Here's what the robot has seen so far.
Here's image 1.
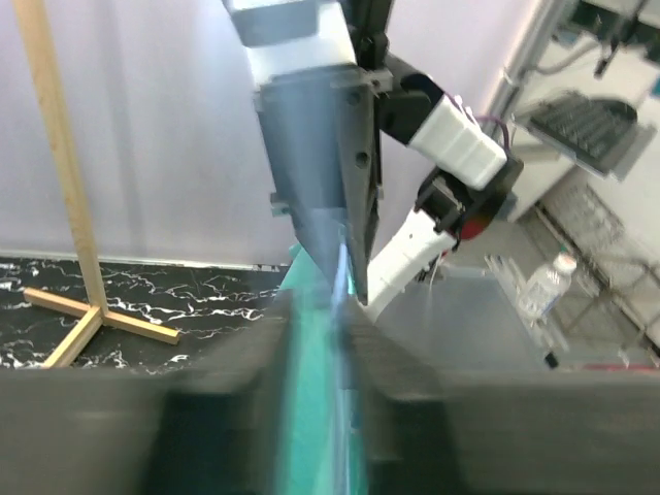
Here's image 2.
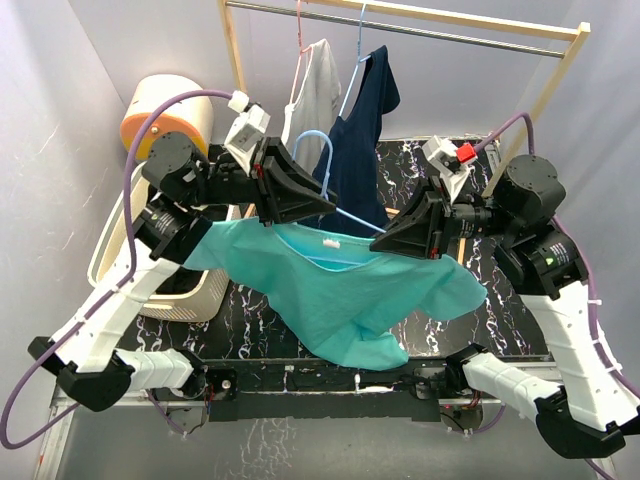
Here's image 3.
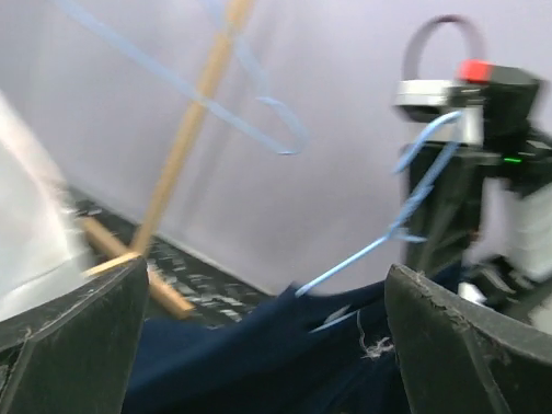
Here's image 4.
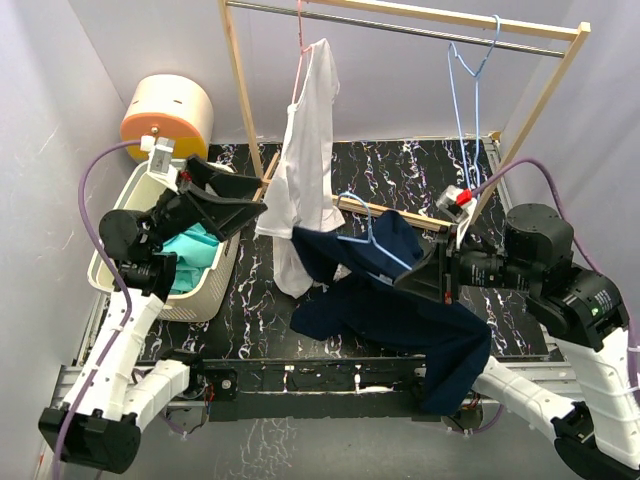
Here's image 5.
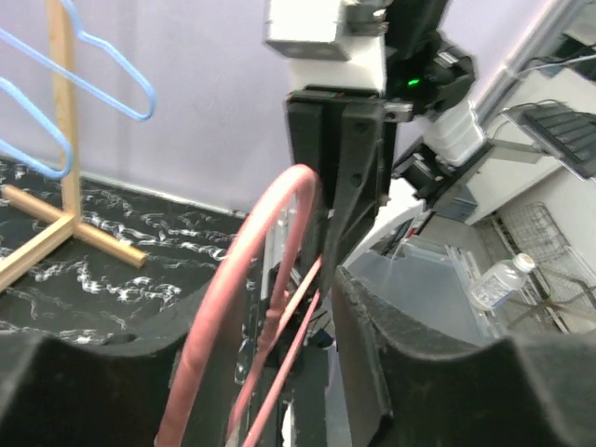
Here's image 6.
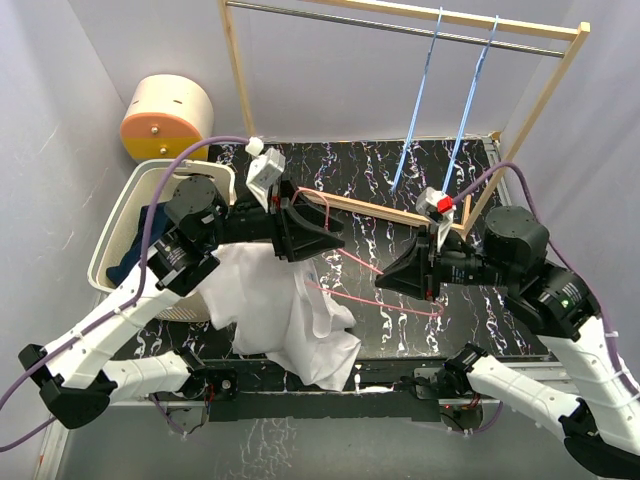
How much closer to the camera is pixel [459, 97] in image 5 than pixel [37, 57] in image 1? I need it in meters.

0.075

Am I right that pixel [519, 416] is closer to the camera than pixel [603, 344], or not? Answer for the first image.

Yes

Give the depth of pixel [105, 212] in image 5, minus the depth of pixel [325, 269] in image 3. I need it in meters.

-0.225

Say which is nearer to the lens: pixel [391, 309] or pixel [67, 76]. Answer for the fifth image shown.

pixel [391, 309]

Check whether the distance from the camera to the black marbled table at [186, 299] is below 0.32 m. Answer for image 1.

No

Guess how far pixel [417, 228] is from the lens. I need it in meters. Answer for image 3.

0.380

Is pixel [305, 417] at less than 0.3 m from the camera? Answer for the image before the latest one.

No

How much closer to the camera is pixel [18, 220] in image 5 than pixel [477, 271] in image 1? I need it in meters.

0.383

